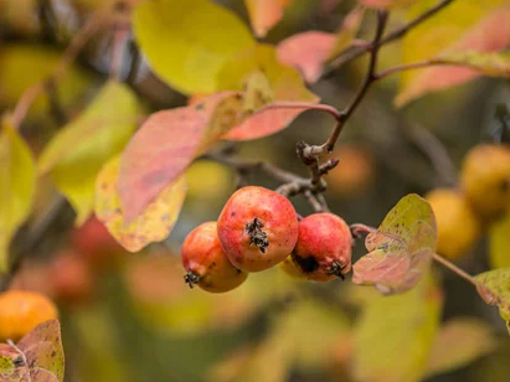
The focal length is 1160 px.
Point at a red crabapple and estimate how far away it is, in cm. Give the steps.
Location: (257, 228)
Opposite edges: (251, 272), (263, 187)
Span in the image = sqrt((263 - 251)^2 + (272 - 187)^2) = 86 px
Real span ≈ 2.2 cm
Depth = focal length * real span / span in the image = 1160 * 2.2 / 86 = 29.7 cm
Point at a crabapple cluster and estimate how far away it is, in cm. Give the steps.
Location: (264, 242)
Opposite edges: (181, 248), (351, 237)
Span in the image = sqrt((351 - 181)^2 + (248 - 237)^2) = 170 px
Real span ≈ 4.5 cm
Depth = focal length * real span / span in the image = 1160 * 4.5 / 170 = 30.7 cm
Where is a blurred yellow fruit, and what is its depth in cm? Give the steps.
Location: (494, 180)
Opposite edges: (487, 144), (501, 216)
Span in the image = sqrt((501 - 487)^2 + (216 - 144)^2) = 73 px
Real span ≈ 2.8 cm
Depth = focal length * real span / span in the image = 1160 * 2.8 / 73 = 44.5 cm
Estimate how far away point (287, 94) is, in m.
0.340
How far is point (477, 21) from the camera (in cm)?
39.0
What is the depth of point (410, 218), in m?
0.296
